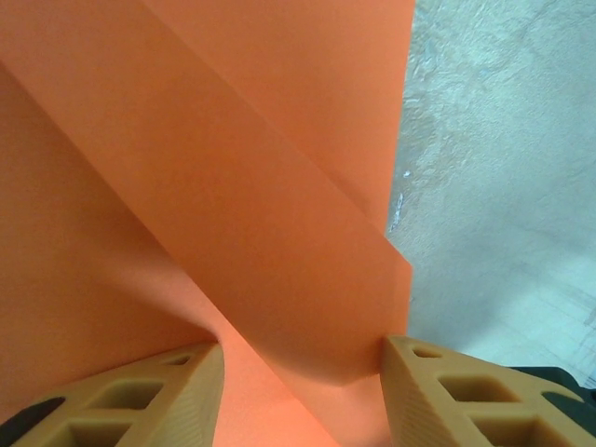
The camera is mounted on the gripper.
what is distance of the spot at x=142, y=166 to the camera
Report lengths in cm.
The camera is 6.1 cm from the spot at x=142, y=166.
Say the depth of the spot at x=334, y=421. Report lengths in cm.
It's about 10.8 cm away.
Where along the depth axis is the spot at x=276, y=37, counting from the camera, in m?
It's 0.067 m away.
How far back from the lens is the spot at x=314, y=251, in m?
The spot at x=314, y=251 sits about 0.079 m away.
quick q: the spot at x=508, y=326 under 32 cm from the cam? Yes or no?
Yes
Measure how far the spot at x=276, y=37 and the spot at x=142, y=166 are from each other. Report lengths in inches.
Roughly 1.3 in.
